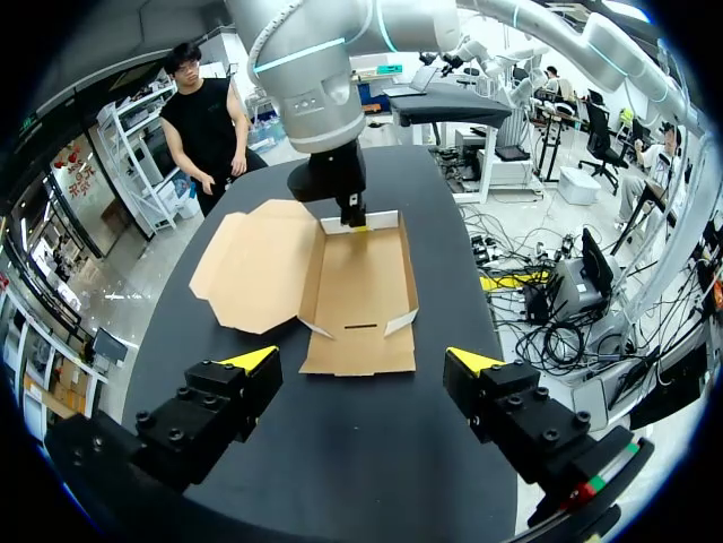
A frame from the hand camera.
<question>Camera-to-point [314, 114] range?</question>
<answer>Estimated at 199 millimetres.</answer>
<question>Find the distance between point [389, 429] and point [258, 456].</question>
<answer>Roughly 171 millimetres in a straight line.</answer>
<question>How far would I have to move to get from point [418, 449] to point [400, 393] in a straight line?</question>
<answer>I get 74 millimetres.</answer>
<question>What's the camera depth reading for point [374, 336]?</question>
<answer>Point [374, 336] sits about 297 millimetres away.</answer>
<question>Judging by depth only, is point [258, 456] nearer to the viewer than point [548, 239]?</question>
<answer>yes</answer>
